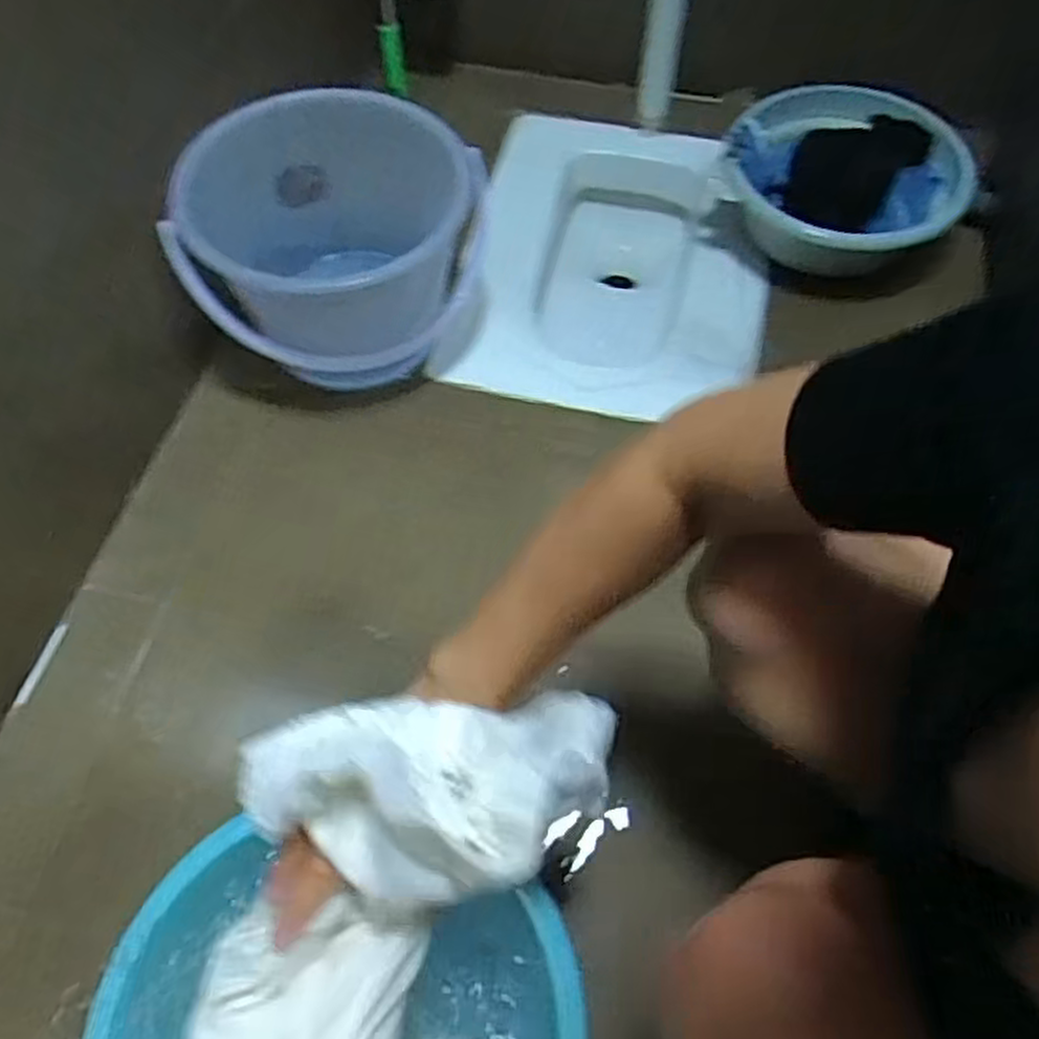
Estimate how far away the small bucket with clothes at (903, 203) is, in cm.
99.8
